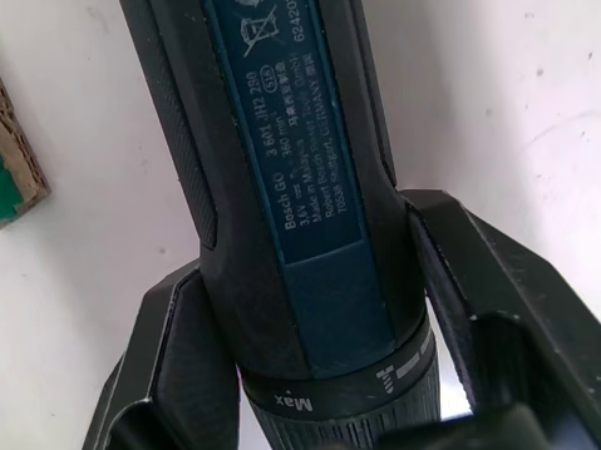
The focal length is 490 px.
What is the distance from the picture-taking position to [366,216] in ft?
0.24

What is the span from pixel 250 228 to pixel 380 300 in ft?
0.08

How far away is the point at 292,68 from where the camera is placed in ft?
0.21

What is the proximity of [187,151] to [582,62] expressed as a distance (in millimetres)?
77

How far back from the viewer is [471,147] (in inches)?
4.02

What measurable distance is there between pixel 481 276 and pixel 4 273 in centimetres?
11.1

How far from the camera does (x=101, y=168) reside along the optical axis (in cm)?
10.4

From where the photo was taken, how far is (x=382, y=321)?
80mm

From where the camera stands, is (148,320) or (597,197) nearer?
(148,320)

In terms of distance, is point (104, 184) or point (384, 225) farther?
point (104, 184)

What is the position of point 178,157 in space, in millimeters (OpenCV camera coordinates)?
(-18, -10, 71)

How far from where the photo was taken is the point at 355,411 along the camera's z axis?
0.08m

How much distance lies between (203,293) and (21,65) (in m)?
0.06

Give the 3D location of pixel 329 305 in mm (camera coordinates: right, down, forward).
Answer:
(4, 12, 76)

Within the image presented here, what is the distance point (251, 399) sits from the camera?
0.09 metres

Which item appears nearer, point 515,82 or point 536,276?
point 536,276

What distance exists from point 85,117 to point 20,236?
3.5 cm

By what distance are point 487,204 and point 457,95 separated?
0.081ft

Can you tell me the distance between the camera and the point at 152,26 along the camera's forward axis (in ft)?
0.21

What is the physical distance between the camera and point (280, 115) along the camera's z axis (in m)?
0.07

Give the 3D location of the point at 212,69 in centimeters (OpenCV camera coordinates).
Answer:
(-1.2, -2.0, 6.3)
